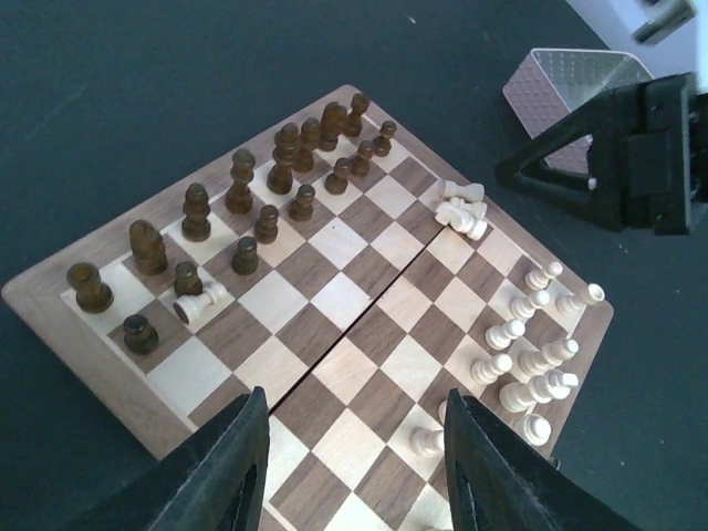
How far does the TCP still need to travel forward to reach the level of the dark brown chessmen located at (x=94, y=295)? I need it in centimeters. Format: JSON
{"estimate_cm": 11.3}
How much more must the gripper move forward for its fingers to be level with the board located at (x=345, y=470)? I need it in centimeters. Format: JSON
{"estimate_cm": 8.6}
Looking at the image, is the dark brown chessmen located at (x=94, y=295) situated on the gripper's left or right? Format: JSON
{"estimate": "left"}
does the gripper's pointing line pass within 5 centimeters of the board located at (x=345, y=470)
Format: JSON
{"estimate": false}
